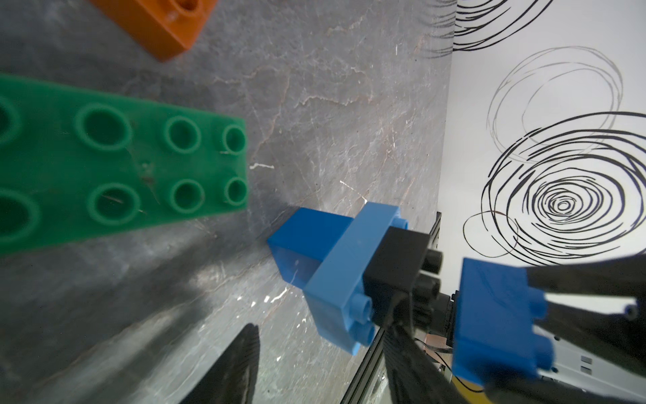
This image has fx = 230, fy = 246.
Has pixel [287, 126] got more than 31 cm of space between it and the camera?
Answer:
Nope
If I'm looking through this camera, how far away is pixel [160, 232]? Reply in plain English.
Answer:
From the viewpoint of this photo, pixel [160, 232] is 8.1 cm away.
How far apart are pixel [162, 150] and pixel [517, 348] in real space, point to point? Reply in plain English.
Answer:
Taking depth into account, pixel [162, 150] and pixel [517, 348] are 11.4 cm apart.
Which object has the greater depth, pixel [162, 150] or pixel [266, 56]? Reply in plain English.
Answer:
Checking pixel [162, 150] against pixel [266, 56], the farther from the camera turns out to be pixel [266, 56].
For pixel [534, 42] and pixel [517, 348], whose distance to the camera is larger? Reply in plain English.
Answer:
Of pixel [534, 42] and pixel [517, 348], the one sitting further away is pixel [534, 42].
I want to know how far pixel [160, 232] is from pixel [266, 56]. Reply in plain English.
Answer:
Between pixel [160, 232] and pixel [266, 56], the distance is 8.6 cm.
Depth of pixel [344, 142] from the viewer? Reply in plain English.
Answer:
The z-distance from the camera to pixel [344, 142] is 17.4 cm.
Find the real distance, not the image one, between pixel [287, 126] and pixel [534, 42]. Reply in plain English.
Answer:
The 3D distance between pixel [287, 126] and pixel [534, 42] comes to 59.3 cm.
